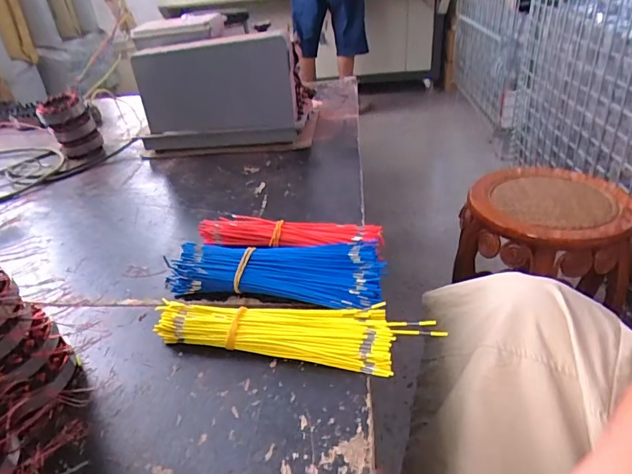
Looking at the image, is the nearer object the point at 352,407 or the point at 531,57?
the point at 352,407

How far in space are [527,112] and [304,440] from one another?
141.9 centimetres

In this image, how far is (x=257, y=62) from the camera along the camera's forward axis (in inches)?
34.63

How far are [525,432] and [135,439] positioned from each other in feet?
1.152

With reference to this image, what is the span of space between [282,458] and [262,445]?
0.068ft

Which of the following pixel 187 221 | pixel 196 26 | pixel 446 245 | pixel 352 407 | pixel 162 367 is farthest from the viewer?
pixel 446 245

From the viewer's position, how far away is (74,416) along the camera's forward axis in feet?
1.299

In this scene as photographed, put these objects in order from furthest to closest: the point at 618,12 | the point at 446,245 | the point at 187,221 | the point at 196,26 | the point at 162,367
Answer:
the point at 446,245
the point at 618,12
the point at 196,26
the point at 187,221
the point at 162,367

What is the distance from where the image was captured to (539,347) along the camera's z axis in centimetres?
45.0

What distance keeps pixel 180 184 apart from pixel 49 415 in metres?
0.461

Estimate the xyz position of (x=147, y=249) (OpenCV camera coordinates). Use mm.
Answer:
(-236, 18, 614)

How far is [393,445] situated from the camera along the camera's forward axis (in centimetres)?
94.7

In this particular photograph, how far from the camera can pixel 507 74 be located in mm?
1814

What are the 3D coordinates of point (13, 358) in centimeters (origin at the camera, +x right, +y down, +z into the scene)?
(-26.5, 10.6, 37.8)

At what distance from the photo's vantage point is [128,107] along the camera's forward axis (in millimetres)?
1061

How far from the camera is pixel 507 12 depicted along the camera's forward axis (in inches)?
70.78

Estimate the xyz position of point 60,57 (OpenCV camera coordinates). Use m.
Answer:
(-1.211, -0.851, 2.060)

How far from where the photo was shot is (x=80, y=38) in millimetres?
2215

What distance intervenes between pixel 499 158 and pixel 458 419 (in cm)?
170.7

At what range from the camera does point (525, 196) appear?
98.3cm

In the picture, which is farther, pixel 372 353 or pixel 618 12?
pixel 618 12

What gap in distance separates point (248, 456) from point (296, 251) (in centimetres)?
23.6

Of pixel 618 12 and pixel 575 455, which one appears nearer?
pixel 575 455
